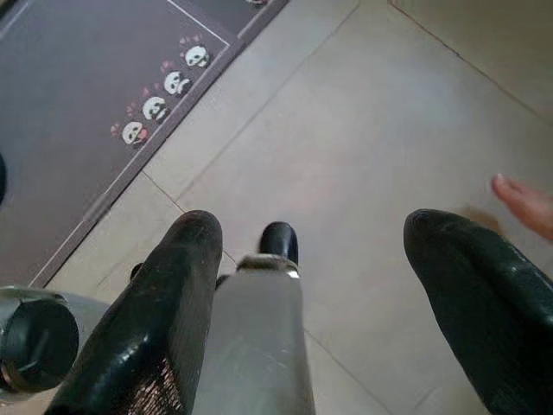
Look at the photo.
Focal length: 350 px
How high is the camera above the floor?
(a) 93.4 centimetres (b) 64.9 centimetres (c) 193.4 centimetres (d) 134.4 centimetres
(b) 64.9 centimetres
